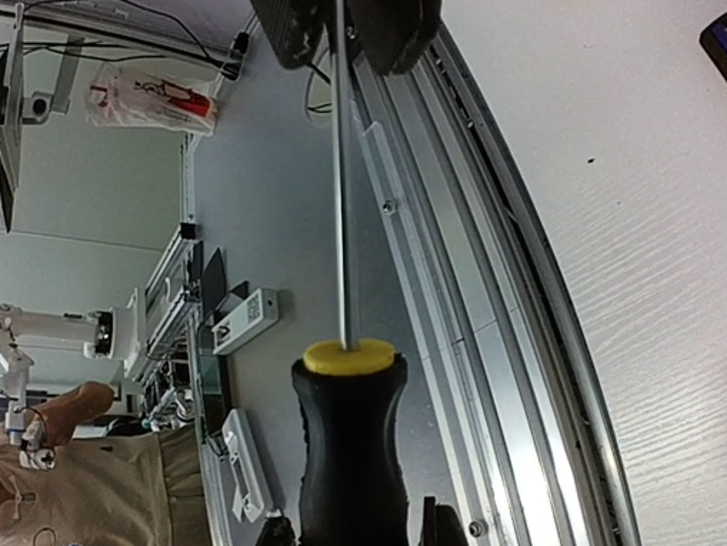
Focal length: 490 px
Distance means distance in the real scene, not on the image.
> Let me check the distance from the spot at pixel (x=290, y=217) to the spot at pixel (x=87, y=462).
Close to 652 millimeters.
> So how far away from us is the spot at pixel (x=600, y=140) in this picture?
259 millimeters, roughly.
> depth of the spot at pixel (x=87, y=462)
The depth is 773 millimeters.
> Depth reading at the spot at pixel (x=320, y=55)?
505 millimeters from the camera.
